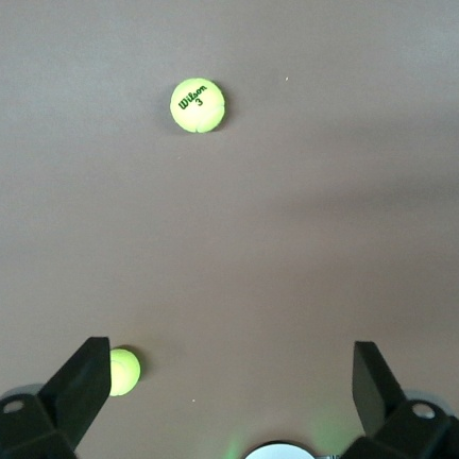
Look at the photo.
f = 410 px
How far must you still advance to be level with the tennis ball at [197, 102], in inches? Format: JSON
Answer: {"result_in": 13.9}
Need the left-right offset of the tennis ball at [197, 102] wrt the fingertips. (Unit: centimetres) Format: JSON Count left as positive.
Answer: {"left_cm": 6.5}
